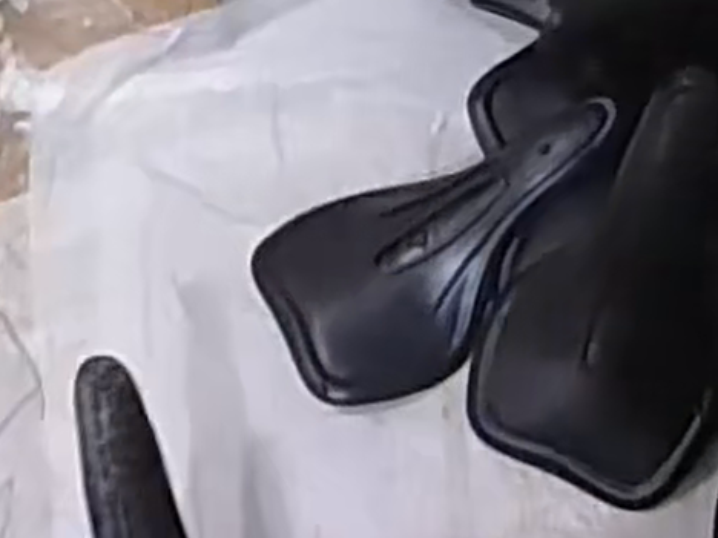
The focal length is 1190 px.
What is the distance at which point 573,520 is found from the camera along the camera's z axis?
0.606 metres

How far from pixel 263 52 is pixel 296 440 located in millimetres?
252

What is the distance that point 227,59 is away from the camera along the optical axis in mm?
747

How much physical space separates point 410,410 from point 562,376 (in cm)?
9.0

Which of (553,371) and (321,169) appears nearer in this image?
(553,371)

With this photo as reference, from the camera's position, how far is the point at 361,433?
25.02 inches

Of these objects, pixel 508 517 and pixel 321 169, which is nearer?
pixel 508 517

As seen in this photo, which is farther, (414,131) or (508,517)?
(414,131)

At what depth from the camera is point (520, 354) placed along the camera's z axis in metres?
0.605

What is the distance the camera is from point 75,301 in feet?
2.322

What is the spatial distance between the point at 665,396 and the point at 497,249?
0.118 meters

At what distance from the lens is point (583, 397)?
58.2 centimetres

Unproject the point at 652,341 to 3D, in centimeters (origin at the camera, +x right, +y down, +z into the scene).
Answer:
(14.2, 3.5, 57.2)

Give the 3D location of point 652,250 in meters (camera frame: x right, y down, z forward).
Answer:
(0.139, -0.009, 0.559)

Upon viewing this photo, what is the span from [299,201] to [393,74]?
9.8cm

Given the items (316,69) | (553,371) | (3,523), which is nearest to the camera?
(553,371)

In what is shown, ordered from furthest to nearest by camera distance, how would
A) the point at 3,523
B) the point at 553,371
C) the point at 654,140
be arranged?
the point at 3,523 → the point at 553,371 → the point at 654,140

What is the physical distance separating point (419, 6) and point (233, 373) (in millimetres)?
253

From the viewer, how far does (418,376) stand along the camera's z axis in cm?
63.5

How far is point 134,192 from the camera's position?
0.729 m

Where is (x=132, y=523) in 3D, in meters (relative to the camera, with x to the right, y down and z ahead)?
(-0.098, 0.110, 0.527)

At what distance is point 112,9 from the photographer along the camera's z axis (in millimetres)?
734

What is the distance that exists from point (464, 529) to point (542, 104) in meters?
0.228
